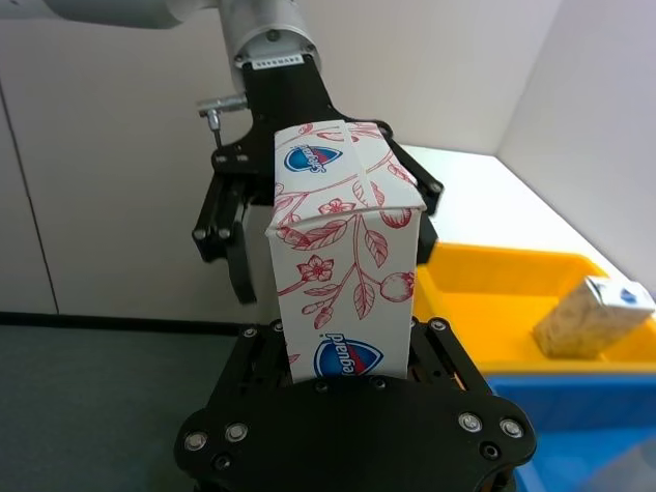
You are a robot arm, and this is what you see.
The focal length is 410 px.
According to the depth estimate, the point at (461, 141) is 93.0 cm from the camera.
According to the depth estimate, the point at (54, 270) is 104.5 cm from the camera.
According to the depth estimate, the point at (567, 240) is 66.8 cm from the camera.
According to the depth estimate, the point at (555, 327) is 41.9 cm from the camera.
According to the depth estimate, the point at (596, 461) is 34.7 cm from the camera.
